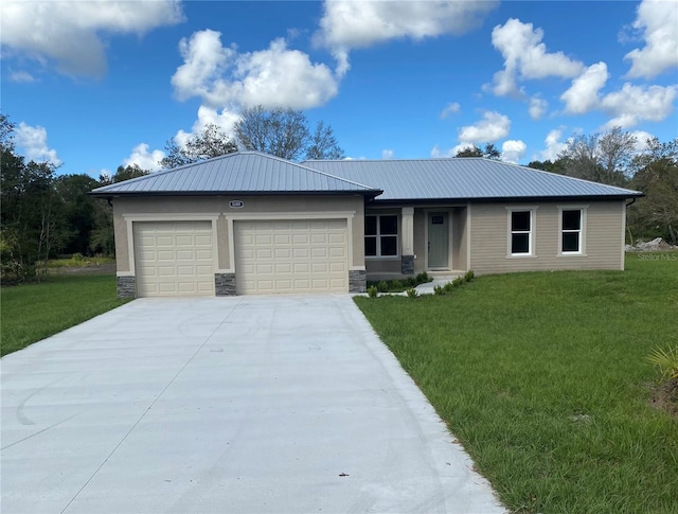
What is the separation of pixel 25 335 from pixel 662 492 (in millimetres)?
9578

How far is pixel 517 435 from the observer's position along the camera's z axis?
388 centimetres

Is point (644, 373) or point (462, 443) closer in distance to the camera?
point (462, 443)

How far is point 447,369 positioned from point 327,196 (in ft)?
27.5

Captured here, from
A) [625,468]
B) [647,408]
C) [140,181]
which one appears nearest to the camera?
[625,468]

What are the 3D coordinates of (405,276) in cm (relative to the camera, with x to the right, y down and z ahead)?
(237, 68, 1691)

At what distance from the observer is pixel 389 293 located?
44.3ft

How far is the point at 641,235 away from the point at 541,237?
2953cm

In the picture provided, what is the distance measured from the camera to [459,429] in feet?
13.5

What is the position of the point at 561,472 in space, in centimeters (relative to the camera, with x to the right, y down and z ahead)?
(155, 150, 329)

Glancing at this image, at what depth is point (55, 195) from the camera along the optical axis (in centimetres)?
2700

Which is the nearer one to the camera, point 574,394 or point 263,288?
point 574,394

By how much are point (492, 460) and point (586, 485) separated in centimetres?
63

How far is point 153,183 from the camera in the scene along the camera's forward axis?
1322cm

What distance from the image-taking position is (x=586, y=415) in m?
4.30

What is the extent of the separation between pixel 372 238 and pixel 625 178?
38035 millimetres

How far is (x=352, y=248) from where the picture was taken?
13.5m

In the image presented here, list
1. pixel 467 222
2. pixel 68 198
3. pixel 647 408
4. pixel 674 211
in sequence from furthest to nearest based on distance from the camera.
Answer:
pixel 68 198
pixel 674 211
pixel 467 222
pixel 647 408

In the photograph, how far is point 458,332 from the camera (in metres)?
7.82

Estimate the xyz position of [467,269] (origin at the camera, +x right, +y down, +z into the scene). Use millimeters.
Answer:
(4660, 460, 17094)

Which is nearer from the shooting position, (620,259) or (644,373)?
(644,373)

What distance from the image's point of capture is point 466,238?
56.0 ft

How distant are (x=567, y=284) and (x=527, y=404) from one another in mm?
9586
